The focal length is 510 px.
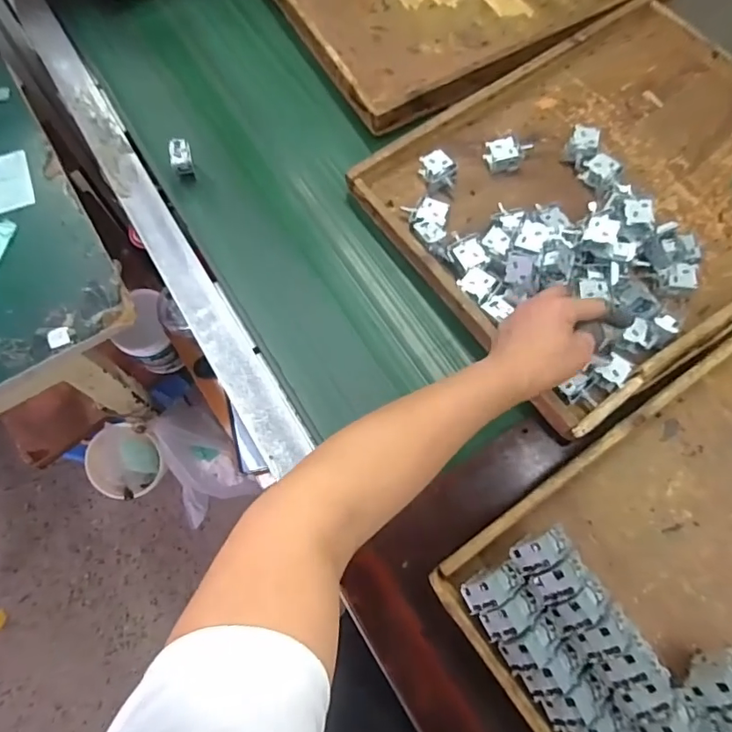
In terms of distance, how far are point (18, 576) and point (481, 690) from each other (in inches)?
43.47

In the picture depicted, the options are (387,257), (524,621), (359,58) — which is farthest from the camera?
(359,58)

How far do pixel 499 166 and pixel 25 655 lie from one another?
4.312 ft

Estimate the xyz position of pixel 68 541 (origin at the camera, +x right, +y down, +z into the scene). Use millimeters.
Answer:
(-682, 402, 1124)

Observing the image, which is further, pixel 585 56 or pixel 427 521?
pixel 585 56

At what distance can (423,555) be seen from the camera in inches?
18.97

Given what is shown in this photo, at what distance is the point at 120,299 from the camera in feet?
1.830

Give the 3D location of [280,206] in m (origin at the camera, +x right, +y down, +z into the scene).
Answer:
(-0.110, -0.203, 0.642)

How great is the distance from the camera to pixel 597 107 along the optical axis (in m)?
0.651

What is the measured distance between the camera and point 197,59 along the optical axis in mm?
712

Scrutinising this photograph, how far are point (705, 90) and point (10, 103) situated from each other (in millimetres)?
900

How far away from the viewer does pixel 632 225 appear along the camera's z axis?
0.560 meters

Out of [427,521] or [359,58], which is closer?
[427,521]

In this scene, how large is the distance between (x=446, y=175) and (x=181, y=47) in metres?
0.440

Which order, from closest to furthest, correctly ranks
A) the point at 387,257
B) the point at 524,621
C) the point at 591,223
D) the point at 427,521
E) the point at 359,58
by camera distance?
the point at 524,621 → the point at 427,521 → the point at 591,223 → the point at 387,257 → the point at 359,58

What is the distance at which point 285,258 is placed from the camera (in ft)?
2.019

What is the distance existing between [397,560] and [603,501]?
0.202m

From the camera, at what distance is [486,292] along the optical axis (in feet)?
1.824

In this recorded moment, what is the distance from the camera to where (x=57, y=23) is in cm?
71.7

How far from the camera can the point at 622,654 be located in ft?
1.304

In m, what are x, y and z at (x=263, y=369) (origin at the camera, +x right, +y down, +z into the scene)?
(-0.116, 0.004, 0.562)

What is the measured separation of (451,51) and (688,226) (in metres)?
0.384

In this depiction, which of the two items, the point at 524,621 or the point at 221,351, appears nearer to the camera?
the point at 524,621
